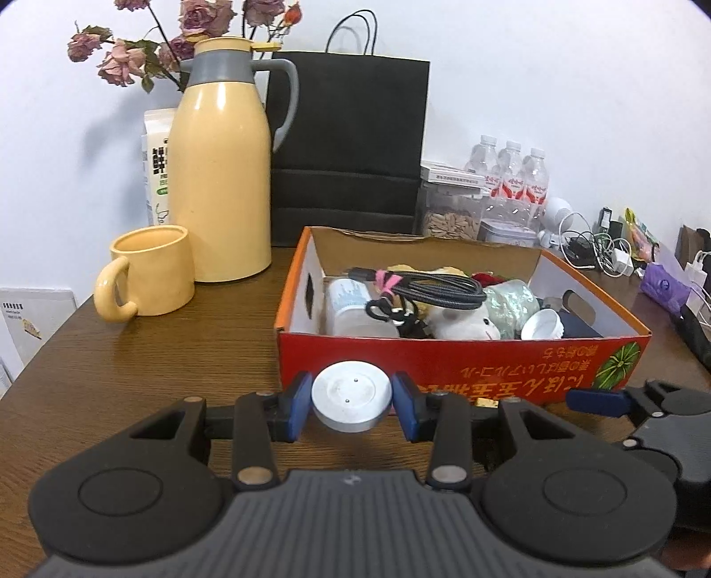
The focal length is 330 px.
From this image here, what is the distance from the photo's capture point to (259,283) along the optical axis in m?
0.403

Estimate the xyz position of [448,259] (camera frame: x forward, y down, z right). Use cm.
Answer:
(41.4, -4.8, 12.1)

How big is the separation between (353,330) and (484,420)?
126 mm

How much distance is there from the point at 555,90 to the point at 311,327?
0.739 metres

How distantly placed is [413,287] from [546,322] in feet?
0.448

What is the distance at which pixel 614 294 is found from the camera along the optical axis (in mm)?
489

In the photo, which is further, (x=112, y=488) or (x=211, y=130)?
(x=211, y=130)

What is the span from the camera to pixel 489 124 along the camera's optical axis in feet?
1.889

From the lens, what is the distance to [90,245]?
0.593 meters

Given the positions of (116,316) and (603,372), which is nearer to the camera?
(603,372)

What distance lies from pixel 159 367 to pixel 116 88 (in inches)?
24.60

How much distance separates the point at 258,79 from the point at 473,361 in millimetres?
568

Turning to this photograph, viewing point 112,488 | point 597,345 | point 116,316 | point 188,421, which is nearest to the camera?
point 112,488

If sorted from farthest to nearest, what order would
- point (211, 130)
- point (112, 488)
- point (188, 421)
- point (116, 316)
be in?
1. point (211, 130)
2. point (116, 316)
3. point (188, 421)
4. point (112, 488)

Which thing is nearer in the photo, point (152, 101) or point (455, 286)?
point (455, 286)

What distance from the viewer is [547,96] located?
0.545 m

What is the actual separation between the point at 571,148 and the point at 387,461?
0.785m

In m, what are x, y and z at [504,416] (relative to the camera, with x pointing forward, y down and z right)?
(0.085, 0.035, 0.044)

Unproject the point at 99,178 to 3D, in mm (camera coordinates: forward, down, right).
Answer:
(531, -258, -553)

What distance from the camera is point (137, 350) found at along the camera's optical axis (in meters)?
0.262

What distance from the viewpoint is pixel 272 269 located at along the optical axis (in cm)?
44.3

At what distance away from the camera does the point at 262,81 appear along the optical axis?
0.482 m

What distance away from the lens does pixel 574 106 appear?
553 mm
